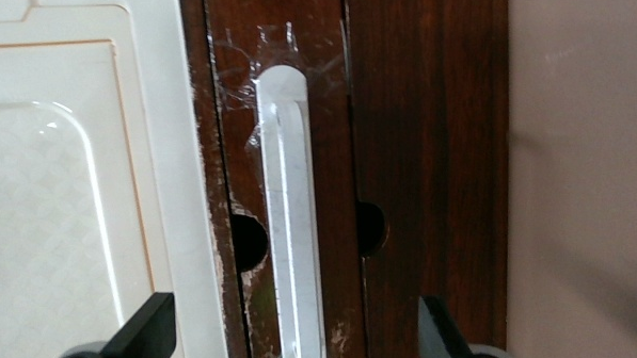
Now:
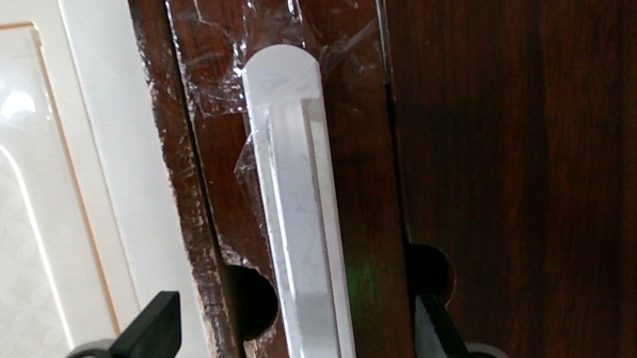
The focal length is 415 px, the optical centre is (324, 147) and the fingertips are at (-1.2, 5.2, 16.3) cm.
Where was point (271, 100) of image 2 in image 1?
[274, 101]
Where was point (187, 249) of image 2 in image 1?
[208, 202]
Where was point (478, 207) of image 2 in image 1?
[404, 178]
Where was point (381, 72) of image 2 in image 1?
[345, 87]
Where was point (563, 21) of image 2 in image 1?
[457, 62]
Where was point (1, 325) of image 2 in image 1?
[59, 259]
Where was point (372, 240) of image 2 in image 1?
[335, 199]
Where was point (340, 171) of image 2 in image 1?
[316, 150]
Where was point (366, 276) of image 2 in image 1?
[329, 224]
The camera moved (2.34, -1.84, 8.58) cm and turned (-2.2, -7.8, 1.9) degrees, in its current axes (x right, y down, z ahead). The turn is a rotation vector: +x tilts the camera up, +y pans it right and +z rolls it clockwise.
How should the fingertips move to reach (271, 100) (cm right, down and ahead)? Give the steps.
In image 1: (274, 101)
Lens distortion: small
With the camera's turn undone = (274, 101) rotated by (2.2, 7.8, -1.9) degrees = (329, 86)
Parallax in x = 329 - 271 = 58 px
Pixels from centre = 329 - 324 = 5 px
Depth = (focal length × move right - pixels from centre × move ahead) / parallax = (415 × 2.34 - 5 × 8.58) / 58 = (971.1 - 42.9) / 58 = 928.2 / 58 = 16.0 cm
Right of the camera = (x - centre x) × depth / focal length = (271 - 324) × 16.0 / 415 = -2.0 cm
Down from the camera = (y - centre y) × depth / focal length = (100 - 147) × 16.0 / 415 = -1.8 cm
From the fingertips = (right, down, depth) - fingertips = (-2.0, -1.8, 16.0) - (-1.2, 5.2, 16.3) = (-0.8, -7.0, -0.3) cm
Between the fingers? no
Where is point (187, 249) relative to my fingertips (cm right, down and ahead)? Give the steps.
In image 1: (208, 202)
Lens distortion: small
With the camera's turn undone = (208, 202) rotated by (2.2, 7.8, -1.9) degrees = (269, 187)
Parallax in x = 269 - 187 = 82 px
Pixels from centre = 269 - 324 = -55 px
Depth = (focal length × move right - pixels from centre × move ahead) / parallax = (415 × 2.34 - (-55) × 8.58) / 82 = (971.1 - (-471.9)) / 82 = 1443 / 82 = 17.6 cm
Right of the camera = (x - centre x) × depth / focal length = (187 - 324) × 17.6 / 415 = -5.8 cm
Down from the camera = (y - centre y) × depth / focal length = (249 - 147) × 17.6 / 415 = 4.3 cm
From the fingertips = (right, down, depth) - fingertips = (-5.8, 4.3, 17.6) - (-1.2, 5.2, 16.3) = (-4.6, -0.9, 1.3) cm
Between the fingers? maybe
